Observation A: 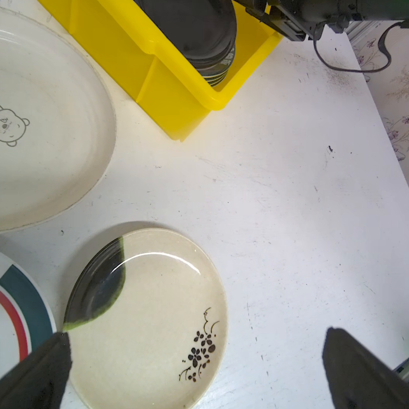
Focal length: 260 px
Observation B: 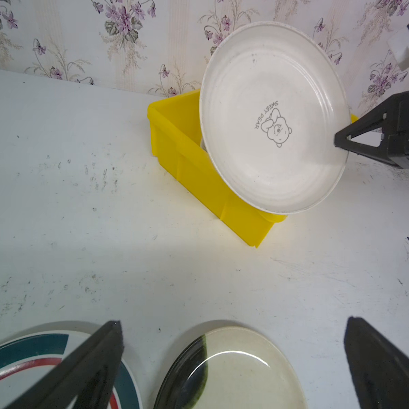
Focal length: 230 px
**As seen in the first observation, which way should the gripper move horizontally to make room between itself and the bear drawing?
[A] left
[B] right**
B

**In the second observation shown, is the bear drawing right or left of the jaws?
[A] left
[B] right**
B

